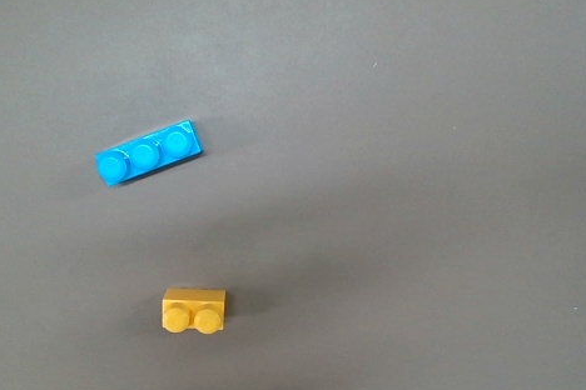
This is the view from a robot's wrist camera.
Can you estimate how wide the block located at <155, 151> actually is in metres?
Close to 0.032 metres.
real length of the block located at <155, 151> in metres?
Roughly 0.093 metres at its longest.
